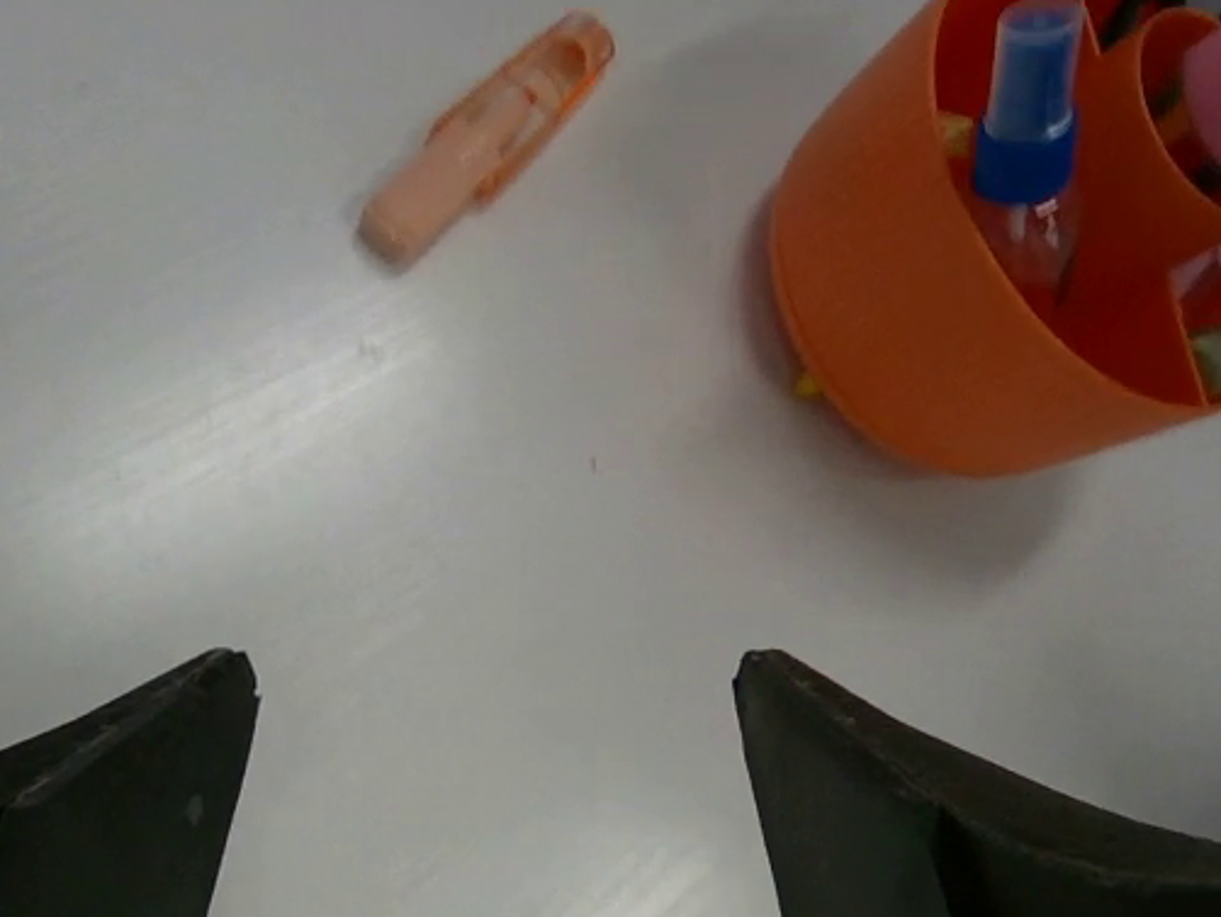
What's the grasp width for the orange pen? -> 2.6 cm
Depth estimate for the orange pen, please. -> 28.2 cm
